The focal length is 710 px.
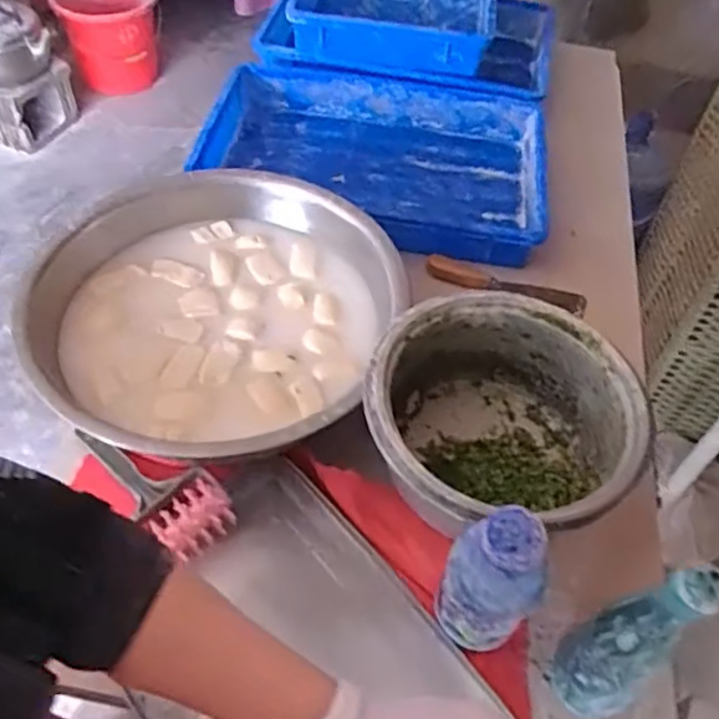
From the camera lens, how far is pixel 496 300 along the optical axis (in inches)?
28.85

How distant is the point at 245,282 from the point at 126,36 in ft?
6.464

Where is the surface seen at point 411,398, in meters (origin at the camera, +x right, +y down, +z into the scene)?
(0.057, 0.043, 0.788)

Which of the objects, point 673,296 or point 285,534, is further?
point 673,296

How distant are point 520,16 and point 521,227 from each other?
1.724 feet

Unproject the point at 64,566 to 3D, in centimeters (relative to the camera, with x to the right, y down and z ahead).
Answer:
(-14.7, 10.3, 35.6)

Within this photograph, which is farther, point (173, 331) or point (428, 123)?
point (428, 123)

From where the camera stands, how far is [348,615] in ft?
2.176

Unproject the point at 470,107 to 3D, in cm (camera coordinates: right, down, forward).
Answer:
(17.4, -39.3, 110.5)

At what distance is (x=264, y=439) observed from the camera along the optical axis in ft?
2.051

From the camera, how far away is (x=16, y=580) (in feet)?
1.148

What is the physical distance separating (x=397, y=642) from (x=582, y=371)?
1.046ft

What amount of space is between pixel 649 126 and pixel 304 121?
1.014 meters

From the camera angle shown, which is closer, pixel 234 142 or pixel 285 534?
pixel 285 534

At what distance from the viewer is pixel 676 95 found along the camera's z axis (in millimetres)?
2000

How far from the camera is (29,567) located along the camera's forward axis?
351mm

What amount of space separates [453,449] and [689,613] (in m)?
0.324

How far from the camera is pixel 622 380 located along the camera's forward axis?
68.0 cm

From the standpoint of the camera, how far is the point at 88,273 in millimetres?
793

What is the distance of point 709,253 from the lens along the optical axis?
1336 mm

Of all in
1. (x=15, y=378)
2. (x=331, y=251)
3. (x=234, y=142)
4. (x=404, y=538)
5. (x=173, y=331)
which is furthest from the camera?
(x=15, y=378)

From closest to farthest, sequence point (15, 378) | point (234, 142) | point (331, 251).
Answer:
point (331, 251)
point (234, 142)
point (15, 378)

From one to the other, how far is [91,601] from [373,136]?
0.903 metres
